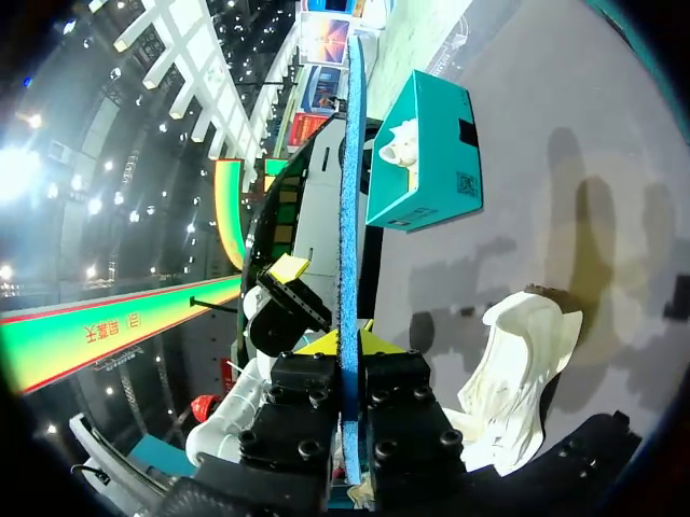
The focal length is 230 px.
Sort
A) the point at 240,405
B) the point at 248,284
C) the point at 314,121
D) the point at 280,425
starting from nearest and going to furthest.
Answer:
the point at 280,425, the point at 240,405, the point at 248,284, the point at 314,121

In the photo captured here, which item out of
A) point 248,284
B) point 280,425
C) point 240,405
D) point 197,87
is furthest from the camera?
point 197,87

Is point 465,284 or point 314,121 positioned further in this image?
point 314,121

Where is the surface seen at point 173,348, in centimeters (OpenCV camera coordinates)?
(-544.3, 309.3, 494.6)

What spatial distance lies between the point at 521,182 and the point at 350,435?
1.215ft

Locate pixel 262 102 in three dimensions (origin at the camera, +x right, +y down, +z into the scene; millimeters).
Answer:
(-3109, -5154, 6502)

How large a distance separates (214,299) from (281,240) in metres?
4.933

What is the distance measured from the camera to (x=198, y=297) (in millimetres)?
5755

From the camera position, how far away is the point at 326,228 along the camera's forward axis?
8.638 ft

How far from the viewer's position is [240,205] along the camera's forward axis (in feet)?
20.256

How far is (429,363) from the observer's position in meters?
0.462

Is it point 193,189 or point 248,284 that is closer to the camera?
point 248,284

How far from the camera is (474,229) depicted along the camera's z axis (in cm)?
38.4

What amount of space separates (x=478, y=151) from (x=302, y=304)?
41.8 centimetres

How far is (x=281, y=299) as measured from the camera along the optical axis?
279 mm

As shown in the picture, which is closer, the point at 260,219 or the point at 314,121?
the point at 260,219

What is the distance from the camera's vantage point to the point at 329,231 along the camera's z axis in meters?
2.638

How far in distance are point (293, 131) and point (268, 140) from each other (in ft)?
3.136

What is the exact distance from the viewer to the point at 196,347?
5.437 metres

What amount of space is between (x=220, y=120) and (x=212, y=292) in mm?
5461

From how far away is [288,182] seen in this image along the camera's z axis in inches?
104.21

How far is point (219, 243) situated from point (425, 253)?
7.124 metres

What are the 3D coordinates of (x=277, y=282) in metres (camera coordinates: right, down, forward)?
(-0.089, 0.043, 0.269)
